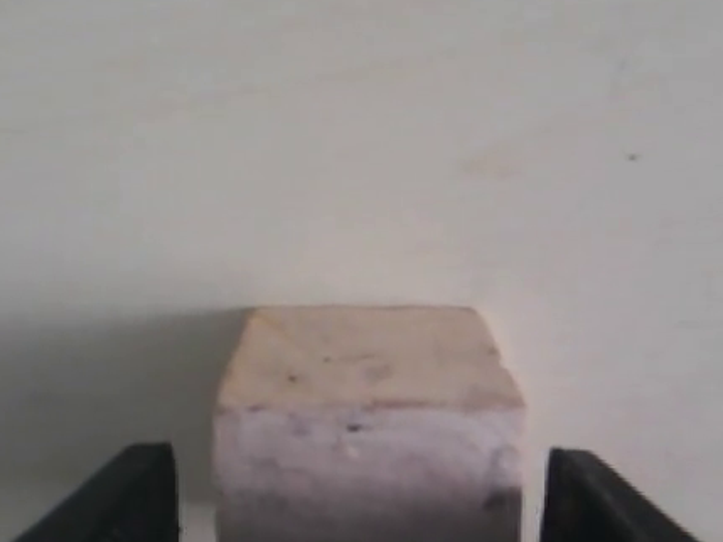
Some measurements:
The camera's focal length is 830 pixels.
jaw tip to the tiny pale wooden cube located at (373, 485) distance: 0.7 inches
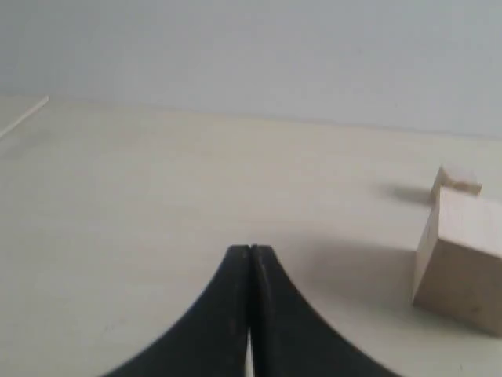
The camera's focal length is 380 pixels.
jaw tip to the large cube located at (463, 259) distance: 10.3 inches
